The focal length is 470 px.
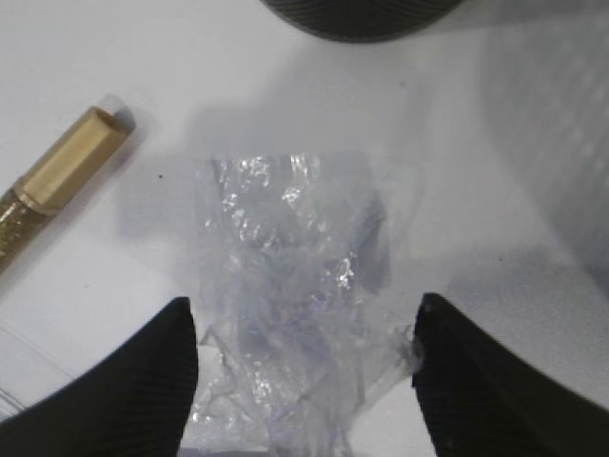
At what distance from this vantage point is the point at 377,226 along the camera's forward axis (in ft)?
0.450

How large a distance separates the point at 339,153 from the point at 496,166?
1.74 inches

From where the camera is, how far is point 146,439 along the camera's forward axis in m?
0.086

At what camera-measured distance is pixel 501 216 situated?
5.27 inches

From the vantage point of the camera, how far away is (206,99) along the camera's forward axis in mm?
137

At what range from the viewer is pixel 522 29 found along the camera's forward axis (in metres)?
0.127

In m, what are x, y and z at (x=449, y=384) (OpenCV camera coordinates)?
(0.029, 0.035, 0.095)

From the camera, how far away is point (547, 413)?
69 mm

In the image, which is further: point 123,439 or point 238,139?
point 238,139

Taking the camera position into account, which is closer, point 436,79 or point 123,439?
point 123,439

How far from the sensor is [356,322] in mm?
141

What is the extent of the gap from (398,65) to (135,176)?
0.084m

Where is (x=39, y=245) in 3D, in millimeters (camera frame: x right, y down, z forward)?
(-83, 11, 147)

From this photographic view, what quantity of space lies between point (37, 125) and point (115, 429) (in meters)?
0.105

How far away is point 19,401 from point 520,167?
0.563 ft

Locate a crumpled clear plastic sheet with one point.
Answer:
[296, 285]

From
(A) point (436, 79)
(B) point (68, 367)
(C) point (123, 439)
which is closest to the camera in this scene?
(C) point (123, 439)

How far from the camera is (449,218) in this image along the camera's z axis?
5.32 inches
